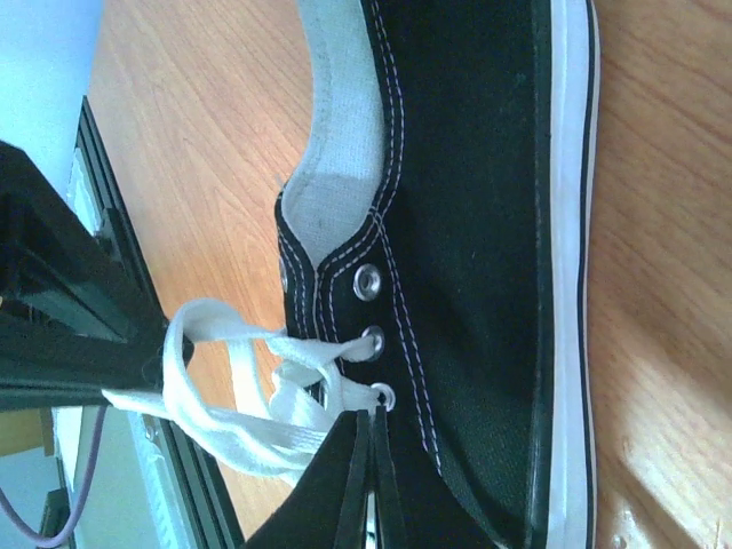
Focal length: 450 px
From the lens, the surface at <348, 134> is about 124 mm away.
The estimated depth of the surface at <49, 503> from the camera is 661 mm.
As for the surface at <567, 405> and the surface at <76, 68>, the farther away is the surface at <76, 68>.
Comparing the surface at <643, 269> with the surface at <134, 523>, the object at greater depth is the surface at <134, 523>.
The vector from the surface at <76, 68> to the surface at <567, 405> has a length of 654 mm.
